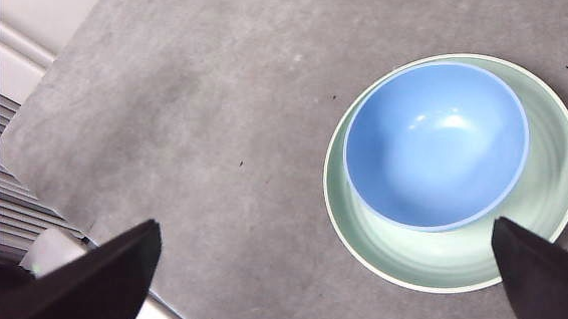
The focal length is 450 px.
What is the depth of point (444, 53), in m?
0.429
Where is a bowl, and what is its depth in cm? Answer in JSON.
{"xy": [436, 143], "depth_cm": 38.8}
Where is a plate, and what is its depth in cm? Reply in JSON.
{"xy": [554, 187], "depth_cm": 33.2}
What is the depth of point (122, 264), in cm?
10.3
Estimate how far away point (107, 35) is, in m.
0.715
